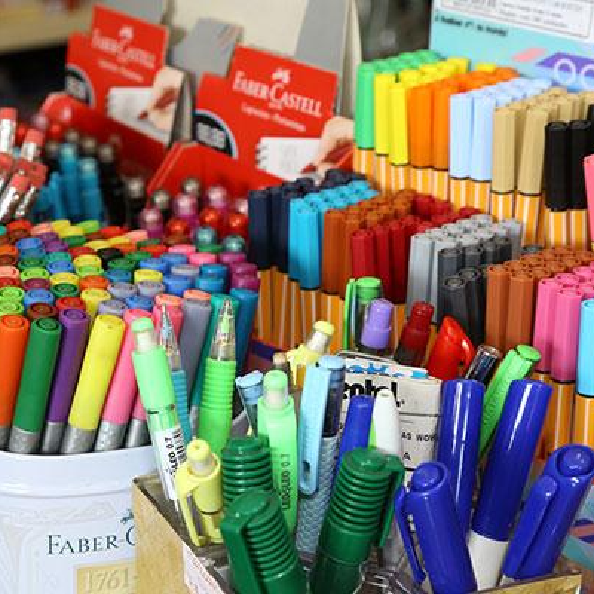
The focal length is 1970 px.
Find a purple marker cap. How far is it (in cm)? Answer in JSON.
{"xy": [67, 364], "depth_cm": 85.8}
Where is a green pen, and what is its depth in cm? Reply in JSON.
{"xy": [158, 403], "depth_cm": 80.6}
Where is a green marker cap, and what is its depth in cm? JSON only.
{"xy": [501, 388], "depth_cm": 81.4}
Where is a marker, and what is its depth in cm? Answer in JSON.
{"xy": [507, 477], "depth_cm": 78.4}
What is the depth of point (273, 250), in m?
1.03
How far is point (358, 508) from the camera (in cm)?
75.8
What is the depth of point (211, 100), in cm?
123.4
